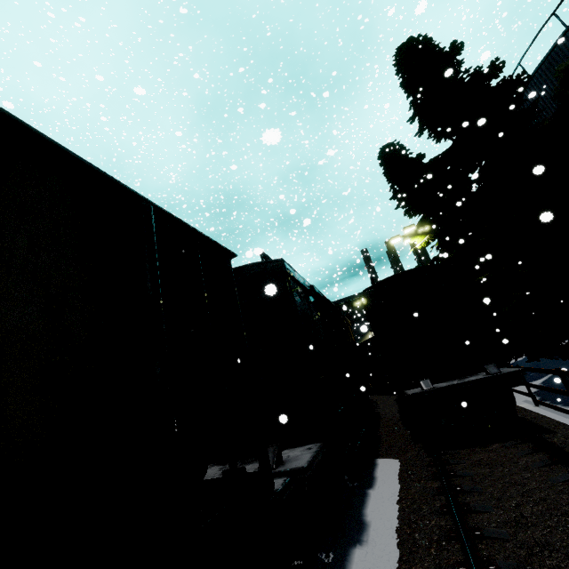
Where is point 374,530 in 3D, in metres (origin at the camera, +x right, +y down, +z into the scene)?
(1.48, 4.04, 4.68)

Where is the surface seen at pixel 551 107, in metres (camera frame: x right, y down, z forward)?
(12.34, -8.19, 13.14)

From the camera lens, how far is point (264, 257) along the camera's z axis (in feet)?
20.8

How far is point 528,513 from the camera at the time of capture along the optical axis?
408 cm

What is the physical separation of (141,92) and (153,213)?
1.87m

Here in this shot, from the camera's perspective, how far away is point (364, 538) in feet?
14.8

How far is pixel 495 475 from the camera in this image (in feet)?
17.7

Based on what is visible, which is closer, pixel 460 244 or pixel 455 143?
pixel 455 143

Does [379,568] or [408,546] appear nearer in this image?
[379,568]

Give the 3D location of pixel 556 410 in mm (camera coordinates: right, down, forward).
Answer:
(8025, 3717, 8406)

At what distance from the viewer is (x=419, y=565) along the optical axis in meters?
3.66

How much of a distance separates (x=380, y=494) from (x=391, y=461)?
2043 millimetres

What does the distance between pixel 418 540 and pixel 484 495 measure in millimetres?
1580

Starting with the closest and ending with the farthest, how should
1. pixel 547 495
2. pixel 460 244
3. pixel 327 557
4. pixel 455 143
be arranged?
pixel 327 557
pixel 547 495
pixel 455 143
pixel 460 244

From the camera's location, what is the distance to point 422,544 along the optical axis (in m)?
4.02

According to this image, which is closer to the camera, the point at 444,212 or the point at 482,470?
the point at 482,470

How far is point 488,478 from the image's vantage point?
210 inches

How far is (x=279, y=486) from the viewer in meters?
3.19

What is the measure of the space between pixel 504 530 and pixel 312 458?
2.73m

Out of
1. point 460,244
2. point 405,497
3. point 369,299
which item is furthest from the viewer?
point 460,244

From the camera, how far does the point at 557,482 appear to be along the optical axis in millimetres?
4625

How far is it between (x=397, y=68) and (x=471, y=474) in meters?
17.4

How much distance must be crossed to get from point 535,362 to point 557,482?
14159 mm
